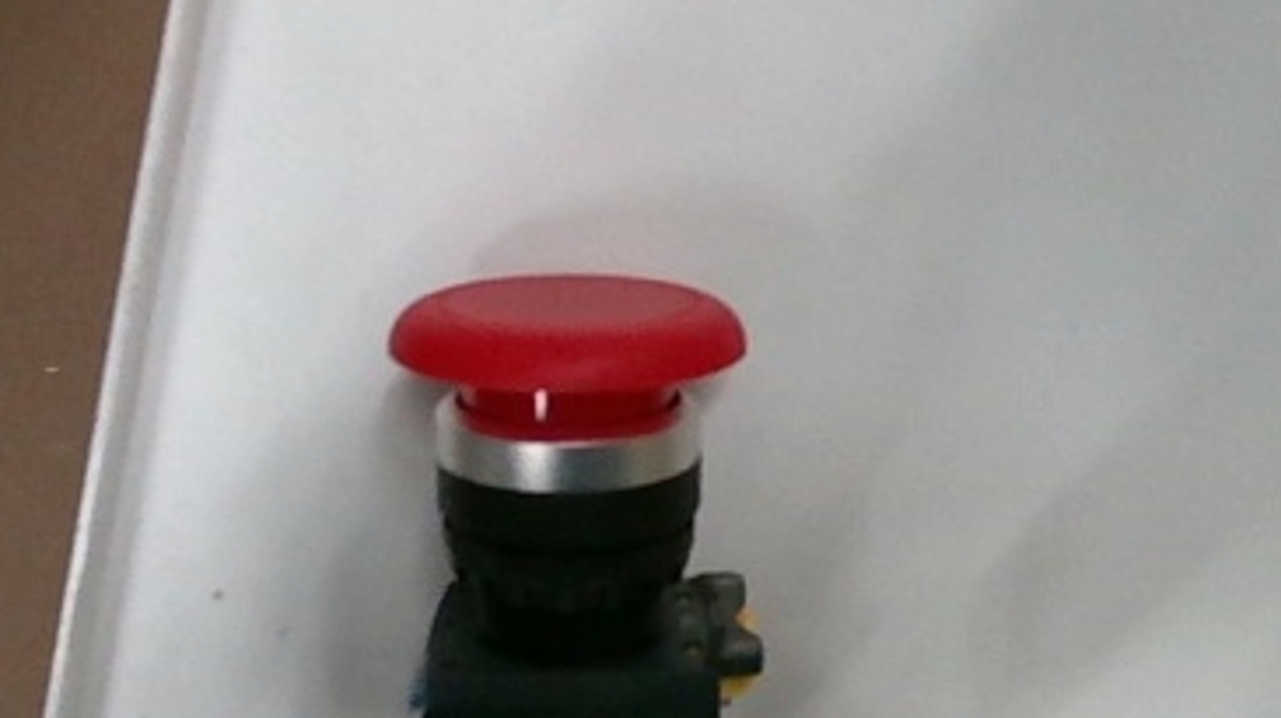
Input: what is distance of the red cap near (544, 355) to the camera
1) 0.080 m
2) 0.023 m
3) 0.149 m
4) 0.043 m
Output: 3) 0.149 m
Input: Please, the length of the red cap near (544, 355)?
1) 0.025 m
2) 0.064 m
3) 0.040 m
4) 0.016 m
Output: 3) 0.040 m
